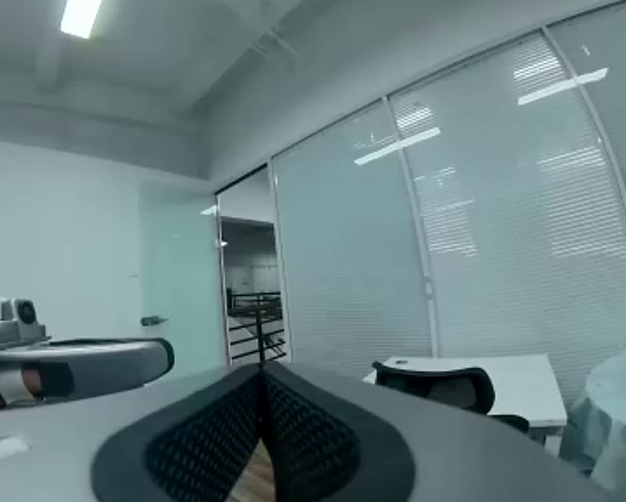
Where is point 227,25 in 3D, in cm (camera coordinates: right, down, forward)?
(-74.8, -218.7, 196.7)

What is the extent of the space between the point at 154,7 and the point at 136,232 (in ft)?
7.211

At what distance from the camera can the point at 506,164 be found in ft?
4.454

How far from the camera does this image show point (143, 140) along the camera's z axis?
2.450 meters

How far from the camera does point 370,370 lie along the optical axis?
6.014 feet

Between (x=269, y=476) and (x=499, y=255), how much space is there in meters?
2.160

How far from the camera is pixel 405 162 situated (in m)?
1.721

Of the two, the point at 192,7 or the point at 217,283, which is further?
the point at 217,283

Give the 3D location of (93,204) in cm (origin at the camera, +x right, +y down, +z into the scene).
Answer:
(-209.8, -43.8, 199.4)

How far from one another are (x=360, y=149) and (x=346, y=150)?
0.122 metres

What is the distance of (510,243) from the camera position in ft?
4.456

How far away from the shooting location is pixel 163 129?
8.658 ft

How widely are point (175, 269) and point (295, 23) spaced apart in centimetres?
292.3

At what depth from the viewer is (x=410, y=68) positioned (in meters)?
1.673

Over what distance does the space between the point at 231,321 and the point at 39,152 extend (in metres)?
2.861

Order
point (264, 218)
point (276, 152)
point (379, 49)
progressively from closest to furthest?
point (379, 49) < point (276, 152) < point (264, 218)

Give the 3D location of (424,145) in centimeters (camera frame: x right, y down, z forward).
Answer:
(75.0, -68.3, 164.4)

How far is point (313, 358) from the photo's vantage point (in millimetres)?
2142

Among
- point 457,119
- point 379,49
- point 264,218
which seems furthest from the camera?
point 264,218

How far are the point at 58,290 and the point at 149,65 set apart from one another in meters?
2.494

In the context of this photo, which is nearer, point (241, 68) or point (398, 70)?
point (398, 70)

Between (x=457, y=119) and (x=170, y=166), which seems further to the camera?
(x=170, y=166)

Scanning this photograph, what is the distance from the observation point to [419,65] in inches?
64.30
